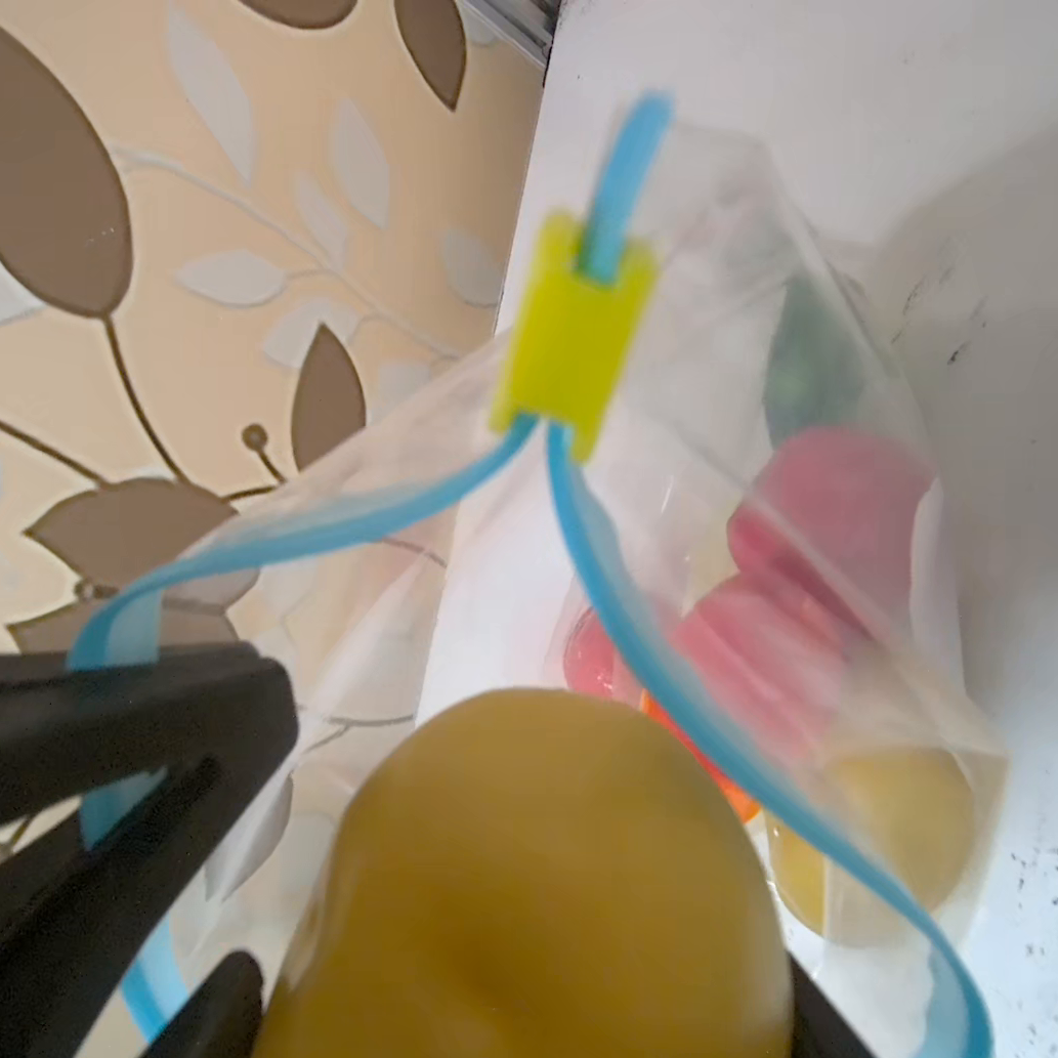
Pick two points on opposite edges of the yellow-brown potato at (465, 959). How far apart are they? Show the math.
Actual span ≈ 5.5 cm
Edges: (286, 959), (786, 959)
Span in pixels = 786 − 286 = 500 px
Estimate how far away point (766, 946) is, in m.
0.073
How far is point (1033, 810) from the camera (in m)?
0.211
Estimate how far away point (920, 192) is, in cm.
26.6
